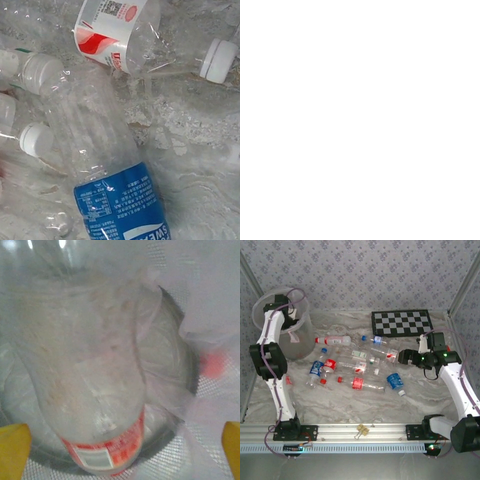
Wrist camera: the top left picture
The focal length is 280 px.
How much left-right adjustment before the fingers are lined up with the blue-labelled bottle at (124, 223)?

Probably 1.2 cm to the right.

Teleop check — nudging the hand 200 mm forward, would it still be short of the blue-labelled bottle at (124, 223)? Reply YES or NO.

NO

